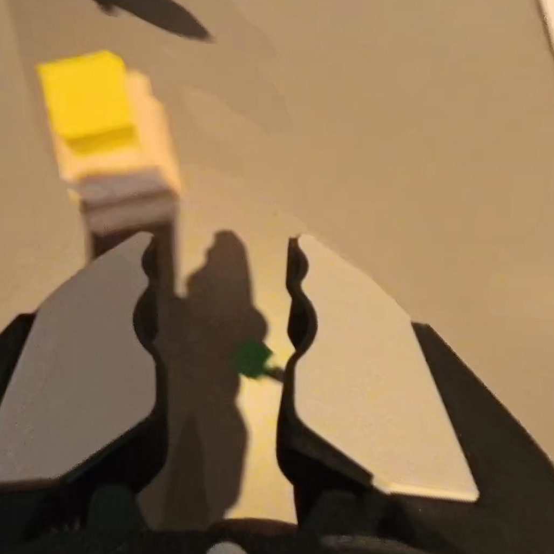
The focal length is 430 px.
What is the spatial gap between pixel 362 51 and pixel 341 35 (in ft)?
0.055

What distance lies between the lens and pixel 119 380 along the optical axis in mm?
74

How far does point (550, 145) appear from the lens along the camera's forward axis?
308 millimetres

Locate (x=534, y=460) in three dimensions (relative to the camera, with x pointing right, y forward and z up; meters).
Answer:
(0.037, 0.070, -0.027)

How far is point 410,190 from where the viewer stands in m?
0.286

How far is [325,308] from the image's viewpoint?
96 mm

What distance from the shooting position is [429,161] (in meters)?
0.290

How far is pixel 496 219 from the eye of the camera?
29.7 centimetres

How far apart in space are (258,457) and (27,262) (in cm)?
17.5

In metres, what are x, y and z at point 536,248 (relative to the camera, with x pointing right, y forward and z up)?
(0.163, 0.302, 0.019)

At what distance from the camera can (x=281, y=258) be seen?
26.6 cm

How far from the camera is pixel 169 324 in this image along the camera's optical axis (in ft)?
0.818

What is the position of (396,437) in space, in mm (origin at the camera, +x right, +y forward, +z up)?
(18, 71, -25)

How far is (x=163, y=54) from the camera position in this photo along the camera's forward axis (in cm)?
25.7
